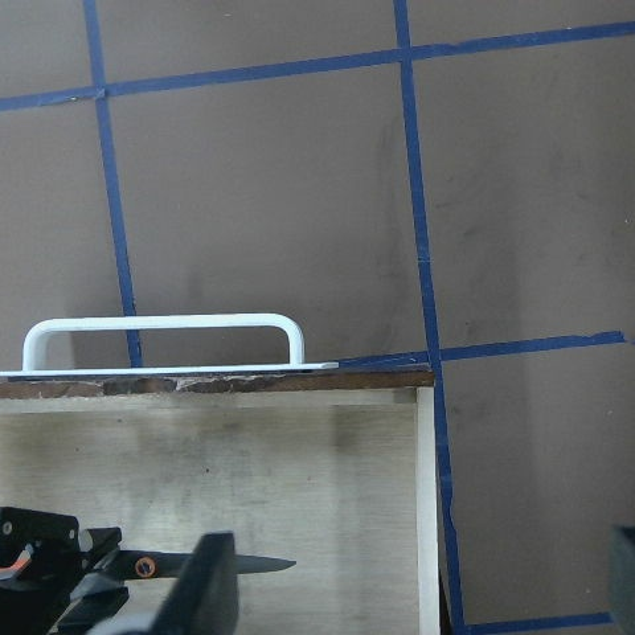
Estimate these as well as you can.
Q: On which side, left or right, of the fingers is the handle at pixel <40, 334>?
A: left
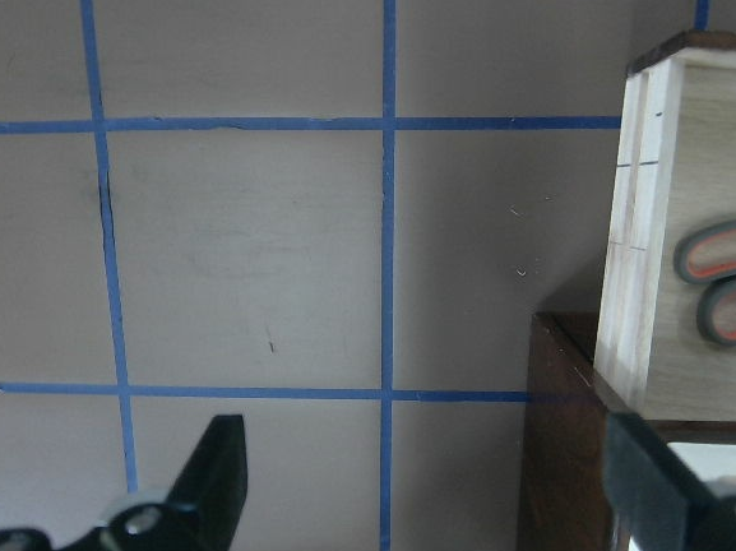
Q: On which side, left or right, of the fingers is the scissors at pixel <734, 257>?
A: right
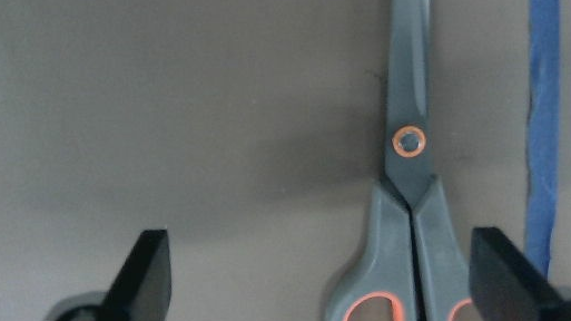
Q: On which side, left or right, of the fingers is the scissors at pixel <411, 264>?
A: right
